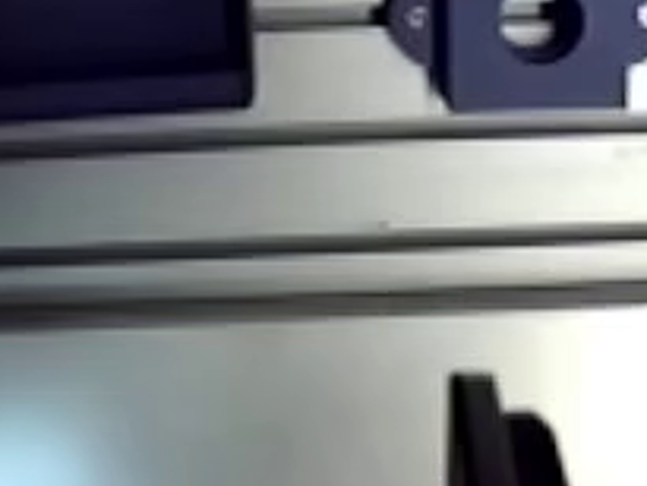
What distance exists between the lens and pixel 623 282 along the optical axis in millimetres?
538

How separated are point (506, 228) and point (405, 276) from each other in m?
0.050

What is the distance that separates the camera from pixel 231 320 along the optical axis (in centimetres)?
53.3

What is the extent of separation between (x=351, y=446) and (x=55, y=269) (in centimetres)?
15.8

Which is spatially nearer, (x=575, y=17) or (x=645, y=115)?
(x=575, y=17)

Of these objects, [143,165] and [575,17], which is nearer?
[575,17]

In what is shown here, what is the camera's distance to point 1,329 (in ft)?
1.756

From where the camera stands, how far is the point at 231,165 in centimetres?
52.1

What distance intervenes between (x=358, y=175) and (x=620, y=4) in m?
0.134

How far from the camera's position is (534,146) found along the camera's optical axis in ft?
1.693

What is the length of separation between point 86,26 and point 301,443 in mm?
212

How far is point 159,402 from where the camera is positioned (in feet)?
1.792

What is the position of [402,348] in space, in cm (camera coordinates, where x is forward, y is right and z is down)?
(53.8, 3.5, 4.7)

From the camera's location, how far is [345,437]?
0.553 m

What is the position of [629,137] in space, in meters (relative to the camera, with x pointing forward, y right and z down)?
(0.514, 0.133, -0.046)

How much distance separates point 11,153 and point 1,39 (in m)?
0.054

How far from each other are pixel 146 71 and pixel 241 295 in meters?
0.115

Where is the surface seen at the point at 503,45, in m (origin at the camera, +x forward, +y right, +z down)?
(0.476, 0.071, -0.079)

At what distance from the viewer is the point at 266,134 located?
520 millimetres

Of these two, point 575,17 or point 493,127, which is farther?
point 493,127

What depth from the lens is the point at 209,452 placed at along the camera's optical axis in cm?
55.6
